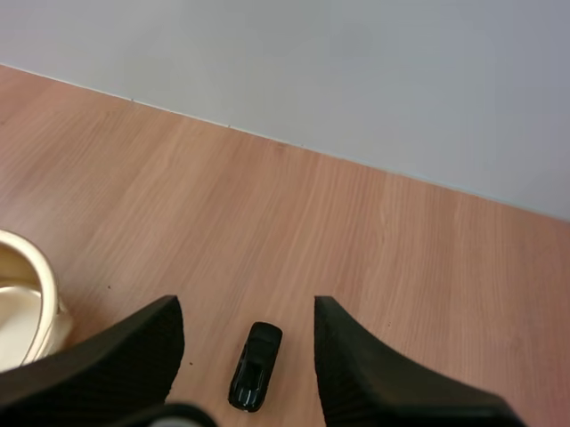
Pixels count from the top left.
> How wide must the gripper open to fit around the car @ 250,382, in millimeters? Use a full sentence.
The width of the car @ 250,382 is 27 millimeters.
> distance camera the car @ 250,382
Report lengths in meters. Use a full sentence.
The car @ 250,382 lies at roughly 0.259 meters from the camera.
